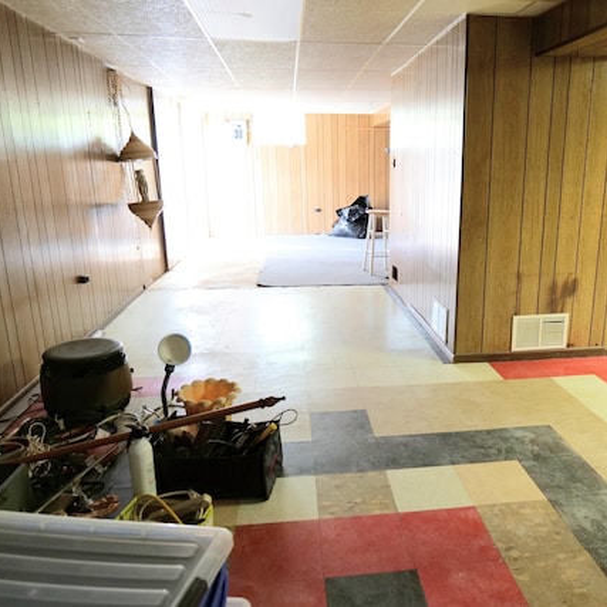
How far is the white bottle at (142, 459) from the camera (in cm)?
202.0
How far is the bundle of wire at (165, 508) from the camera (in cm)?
193.6
